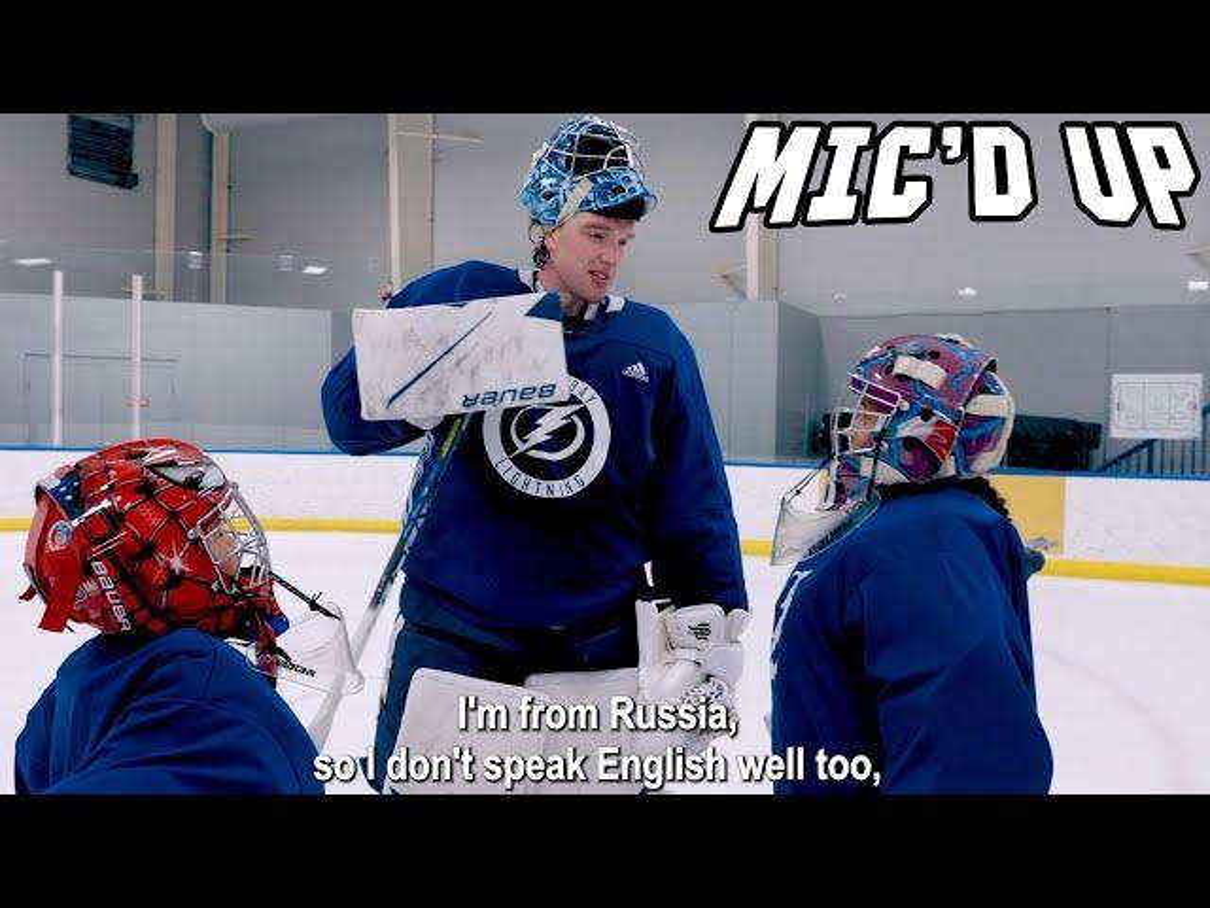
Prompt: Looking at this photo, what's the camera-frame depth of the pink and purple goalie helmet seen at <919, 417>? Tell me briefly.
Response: Maybe 282 cm.

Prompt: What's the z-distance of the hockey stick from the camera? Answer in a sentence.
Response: The camera is 335 cm from the hockey stick.

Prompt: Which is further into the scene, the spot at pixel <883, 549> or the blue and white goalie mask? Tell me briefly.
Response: Farther: the blue and white goalie mask

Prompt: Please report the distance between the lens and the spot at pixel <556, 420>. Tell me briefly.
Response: Looks like 309 cm.

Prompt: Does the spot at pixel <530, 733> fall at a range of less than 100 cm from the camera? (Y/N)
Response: N

